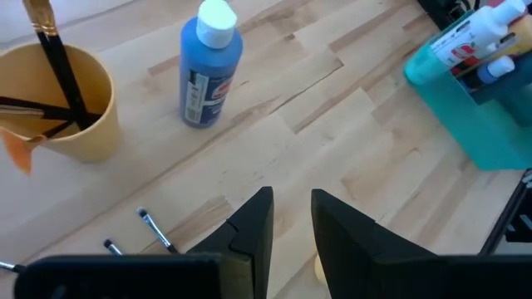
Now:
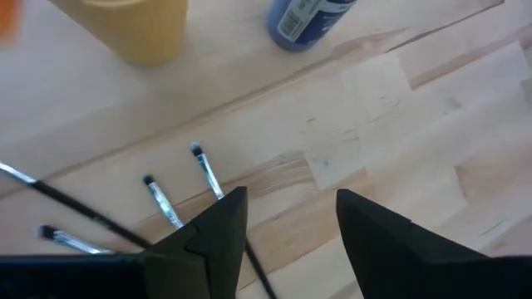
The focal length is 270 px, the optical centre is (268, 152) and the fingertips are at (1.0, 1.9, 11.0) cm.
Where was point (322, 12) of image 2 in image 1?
[206, 106]
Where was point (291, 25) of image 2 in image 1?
[192, 114]
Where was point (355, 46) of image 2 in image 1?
[247, 114]
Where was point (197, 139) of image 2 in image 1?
[141, 205]
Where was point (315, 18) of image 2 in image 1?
[203, 109]
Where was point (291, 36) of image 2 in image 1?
[195, 120]
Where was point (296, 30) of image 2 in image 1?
[196, 116]
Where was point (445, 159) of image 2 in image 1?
[332, 176]
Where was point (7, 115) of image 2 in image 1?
out of view
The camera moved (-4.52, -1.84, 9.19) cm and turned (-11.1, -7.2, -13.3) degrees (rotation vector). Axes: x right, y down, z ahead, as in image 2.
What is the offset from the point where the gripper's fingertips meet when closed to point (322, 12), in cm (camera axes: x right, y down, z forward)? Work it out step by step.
In image 1: (206, 106)
Lens distortion: small
Without the rotation = (206, 106) rotated by (11.1, 7.2, 13.3) degrees = (257, 42)
Shift in x = 257 - 322 = -65 px
Pixels from centre = 257 - 268 = -11 px
Depth = (focal length * move right - pixels from centre * move ahead) / shift = (270 * (-4.52) - (-11) * 9.19) / (-65) = (-1220.4 - (-101.09)) / (-65) = -1119.31 / (-65) = 17.2 cm
Right of the camera = (x - centre x) * depth / focal length = (322 - 268) * 17.2 / 270 = 3.4 cm
Down from the camera = (y - centre y) * depth / focal length = (12 - 152) * 17.2 / 270 = -8.9 cm
Offset = (right, down, depth) - fingertips = (3.4, -8.9, 17.2) - (1.0, 1.9, 11.0) = (2.4, -10.8, 6.2) cm
Between the fingers? no
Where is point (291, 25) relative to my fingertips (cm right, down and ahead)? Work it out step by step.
In image 1: (192, 114)
Lens distortion: small
Without the rotation = (192, 114) rotated by (11.1, 7.2, 13.3) degrees = (241, 47)
Shift in x = 241 - 291 = -50 px
Pixels from centre = 241 - 268 = -27 px
Depth = (focal length * move right - pixels from centre * move ahead) / shift = (270 * (-4.52) - (-27) * 9.19) / (-50) = (-1220.4 - (-248.13)) / (-50) = -972.27 / (-50) = 19.4 cm
Right of the camera = (x - centre x) * depth / focal length = (291 - 268) * 19.4 / 270 = 1.7 cm
Down from the camera = (y - centre y) * depth / focal length = (25 - 152) * 19.4 / 270 = -9.1 cm
Offset = (right, down, depth) - fingertips = (1.7, -9.1, 19.4) - (1.0, 1.9, 11.0) = (0.7, -11.0, 8.4) cm
Between the fingers? no
